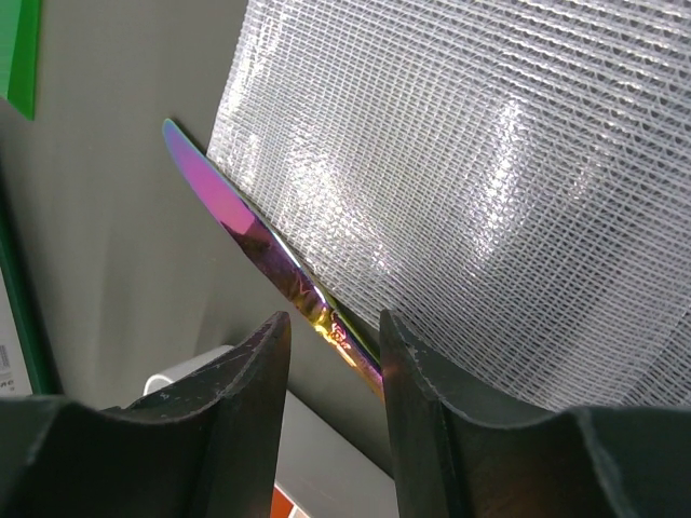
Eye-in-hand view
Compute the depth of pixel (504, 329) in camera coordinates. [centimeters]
approx. 12.8 centimeters
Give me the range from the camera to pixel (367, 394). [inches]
approx. 6.4 inches
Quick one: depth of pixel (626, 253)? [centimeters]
approx. 10.8 centimeters
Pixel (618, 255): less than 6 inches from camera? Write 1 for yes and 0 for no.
1
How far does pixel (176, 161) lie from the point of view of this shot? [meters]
approx. 0.195 meters
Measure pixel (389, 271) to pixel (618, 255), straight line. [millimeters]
approx. 67 millimeters
